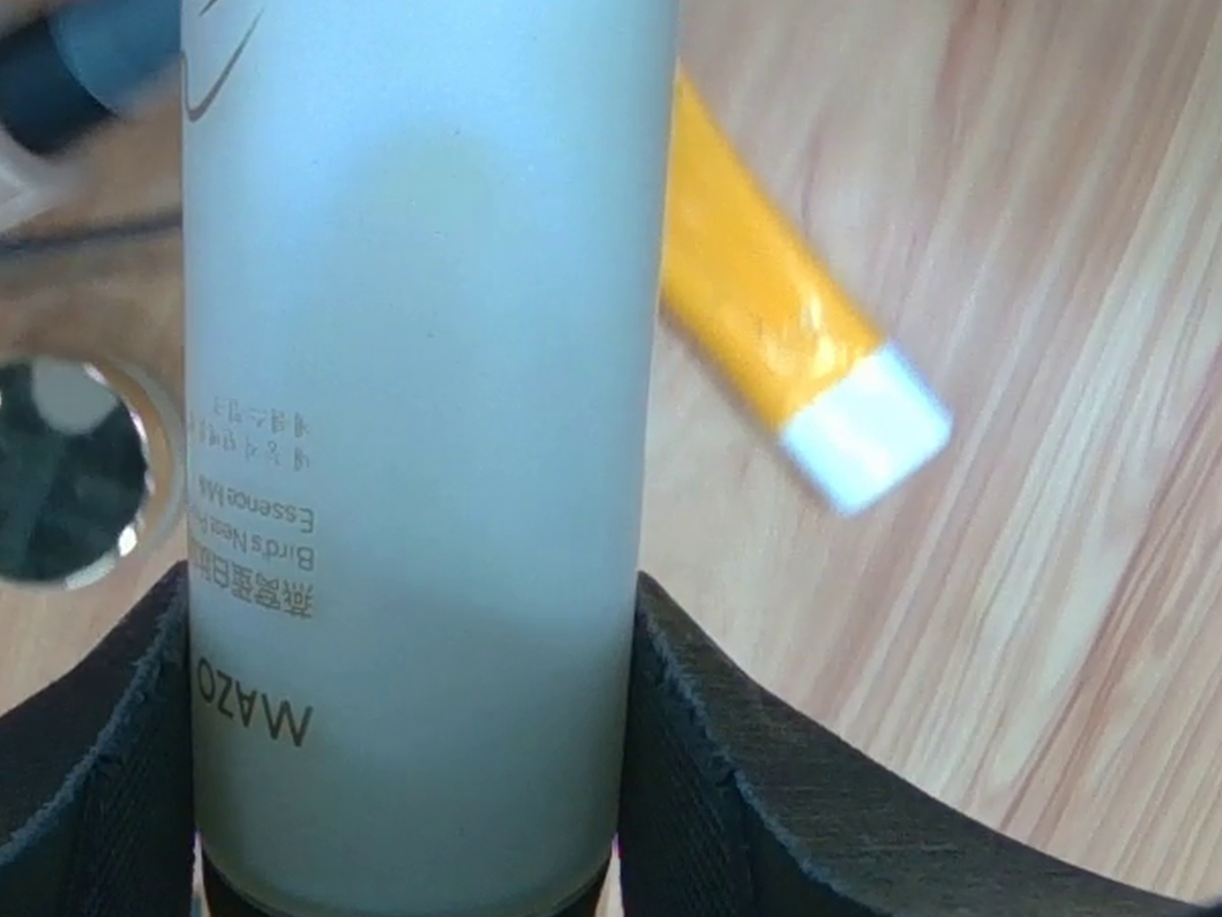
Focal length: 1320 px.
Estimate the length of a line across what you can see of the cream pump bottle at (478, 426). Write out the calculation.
Actual size ≈ 3.8 cm
Opposite edges: (190, 426), (643, 426)
Size in the image = 643 - 190 = 453 px
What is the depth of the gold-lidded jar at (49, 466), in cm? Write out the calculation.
Actual size ≈ 5.4 cm
Opposite edges: (49, 354), (49, 588)
Size in the image = 588 - 354 = 234 px
Depth = focal length · actual size / size in the image = 1320 · 5.4 / 234 = 30.5 cm
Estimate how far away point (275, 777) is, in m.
0.112
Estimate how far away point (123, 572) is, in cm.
35.1
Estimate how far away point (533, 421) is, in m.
0.103
